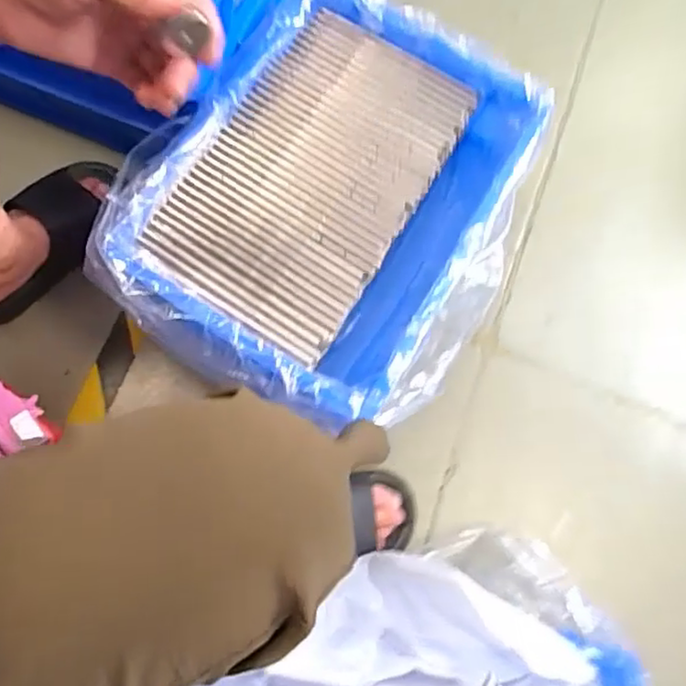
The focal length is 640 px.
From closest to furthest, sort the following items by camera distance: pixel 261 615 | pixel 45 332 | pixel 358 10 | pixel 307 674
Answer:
pixel 261 615, pixel 307 674, pixel 358 10, pixel 45 332

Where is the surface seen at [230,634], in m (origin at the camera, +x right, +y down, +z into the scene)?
(-0.054, 0.135, 0.310)

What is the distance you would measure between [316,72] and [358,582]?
0.533 meters

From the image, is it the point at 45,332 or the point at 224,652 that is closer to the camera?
the point at 224,652

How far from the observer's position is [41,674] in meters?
0.300

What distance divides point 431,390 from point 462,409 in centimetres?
11.1

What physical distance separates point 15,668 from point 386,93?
60.2cm

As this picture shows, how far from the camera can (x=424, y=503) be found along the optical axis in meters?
0.775

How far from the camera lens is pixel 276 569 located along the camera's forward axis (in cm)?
30.9

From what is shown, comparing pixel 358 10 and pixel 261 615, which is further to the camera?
pixel 358 10

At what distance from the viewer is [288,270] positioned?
0.636m

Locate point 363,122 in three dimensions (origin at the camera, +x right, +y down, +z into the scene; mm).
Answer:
(20, -235, 666)

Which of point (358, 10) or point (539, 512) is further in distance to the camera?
point (539, 512)

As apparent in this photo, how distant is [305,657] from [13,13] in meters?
0.568

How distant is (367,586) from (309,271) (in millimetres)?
317

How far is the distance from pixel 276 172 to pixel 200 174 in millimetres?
79

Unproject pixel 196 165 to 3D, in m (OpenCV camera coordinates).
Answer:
(-0.151, -0.184, 0.633)

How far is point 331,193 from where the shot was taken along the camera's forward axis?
2.155 feet

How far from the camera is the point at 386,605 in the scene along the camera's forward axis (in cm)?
65.7

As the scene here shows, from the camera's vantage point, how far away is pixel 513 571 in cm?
73.4

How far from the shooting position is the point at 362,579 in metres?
0.671

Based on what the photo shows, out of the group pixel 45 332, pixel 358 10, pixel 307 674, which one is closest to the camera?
pixel 307 674

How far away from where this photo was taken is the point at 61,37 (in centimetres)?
34.2
